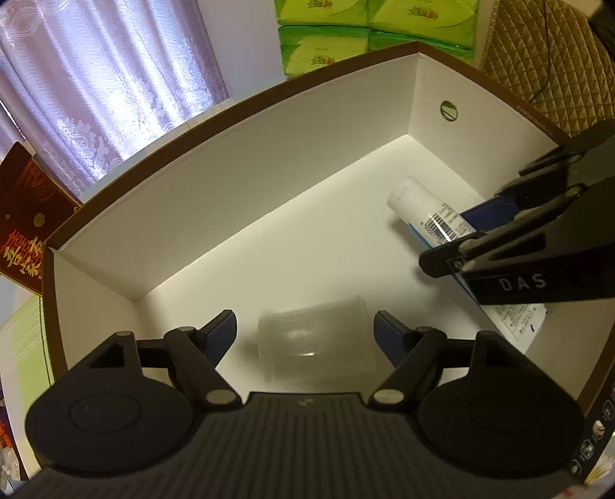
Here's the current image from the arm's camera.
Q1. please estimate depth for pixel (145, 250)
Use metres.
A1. I'd say 0.20 metres.

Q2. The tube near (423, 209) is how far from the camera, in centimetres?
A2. Looks like 17 centimetres.

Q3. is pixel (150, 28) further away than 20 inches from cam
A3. Yes.

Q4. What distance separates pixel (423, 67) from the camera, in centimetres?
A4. 21 centimetres.

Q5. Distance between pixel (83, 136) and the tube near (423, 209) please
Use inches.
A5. roughly 49 inches

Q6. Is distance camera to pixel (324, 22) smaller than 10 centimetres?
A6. No.

